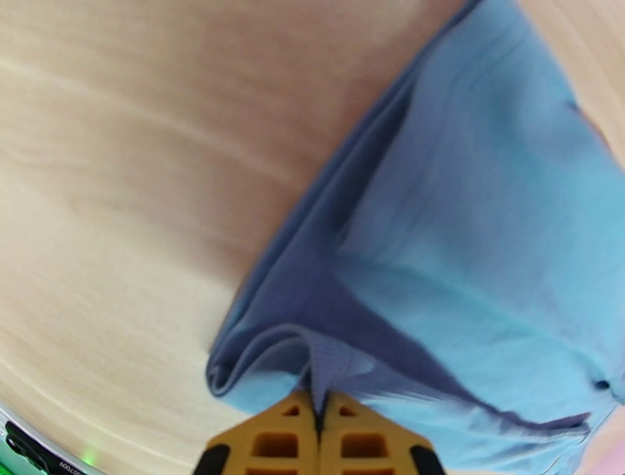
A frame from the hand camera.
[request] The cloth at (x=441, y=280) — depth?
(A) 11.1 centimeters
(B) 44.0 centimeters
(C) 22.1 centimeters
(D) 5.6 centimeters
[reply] A
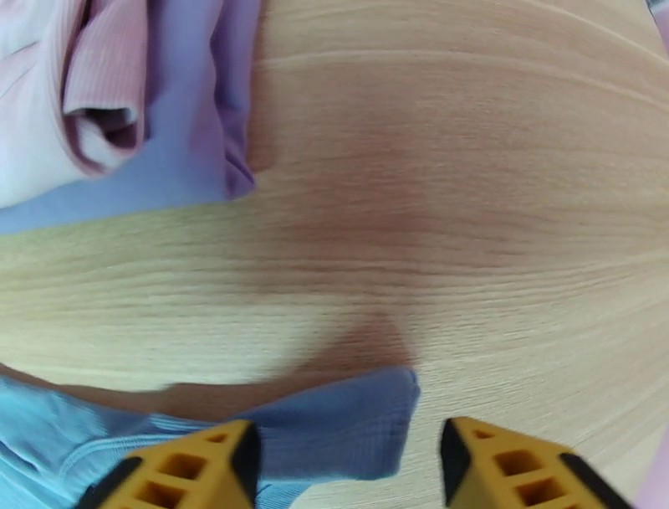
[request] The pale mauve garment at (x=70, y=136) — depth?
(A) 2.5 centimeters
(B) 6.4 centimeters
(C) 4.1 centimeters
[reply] B
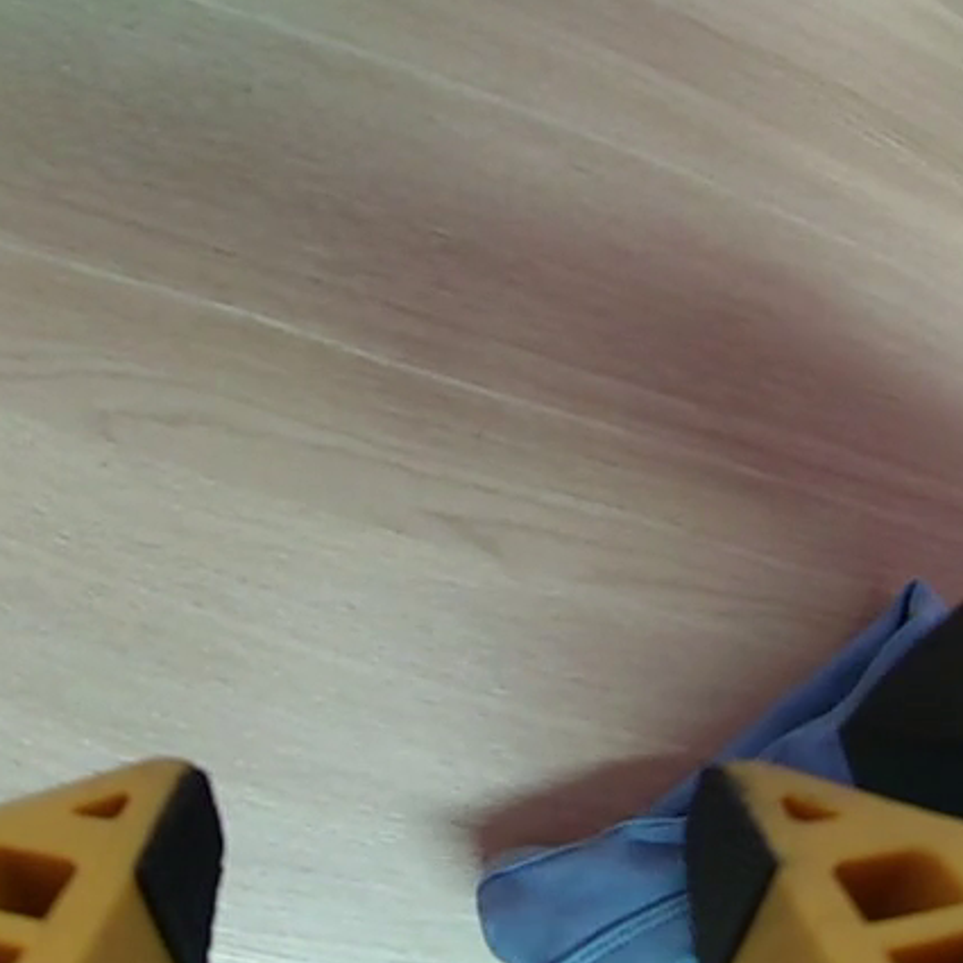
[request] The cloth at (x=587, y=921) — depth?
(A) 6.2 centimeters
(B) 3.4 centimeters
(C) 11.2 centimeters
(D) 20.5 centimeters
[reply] D
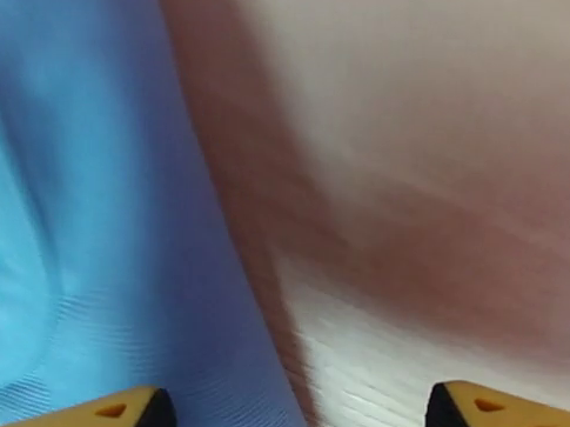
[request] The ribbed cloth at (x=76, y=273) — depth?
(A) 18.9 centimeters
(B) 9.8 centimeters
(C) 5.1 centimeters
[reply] B
